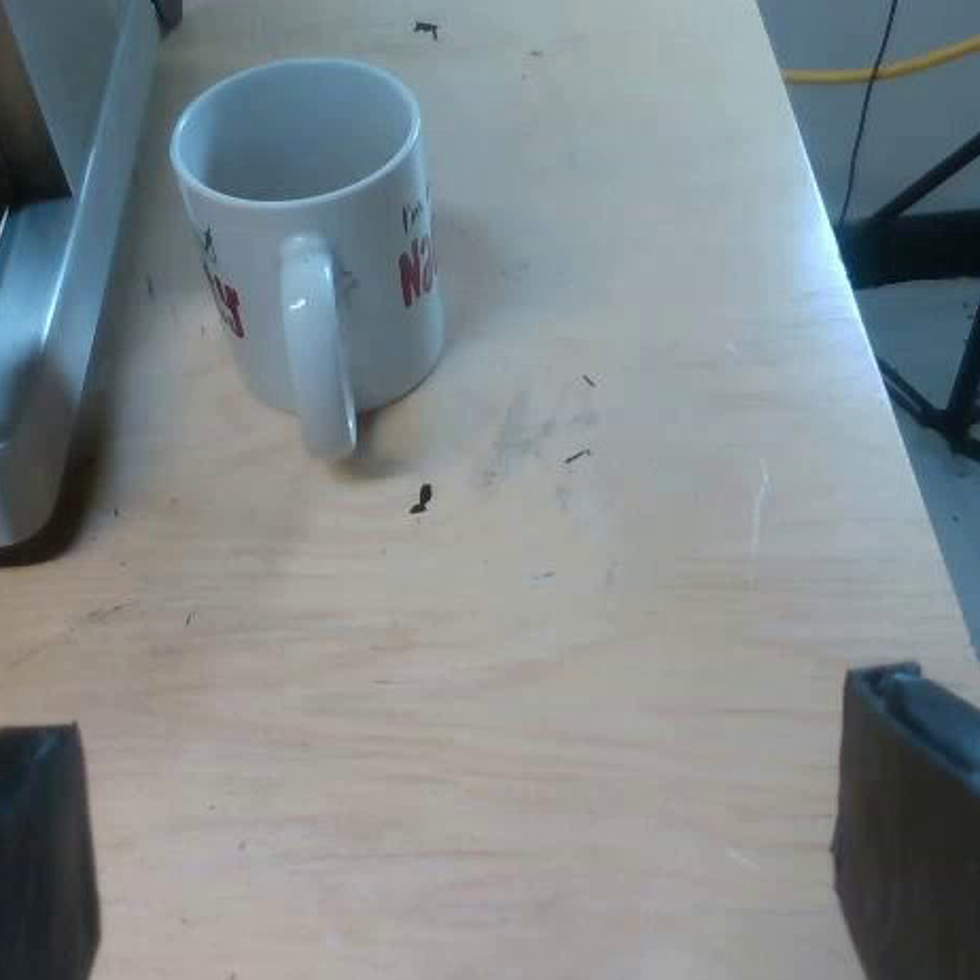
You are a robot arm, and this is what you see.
What is the longest dimension of the white mug @ x=300, y=155 in cm? about 12.2 cm
How wide does the white mug @ x=300, y=155 measure in cm? about 7.6 cm
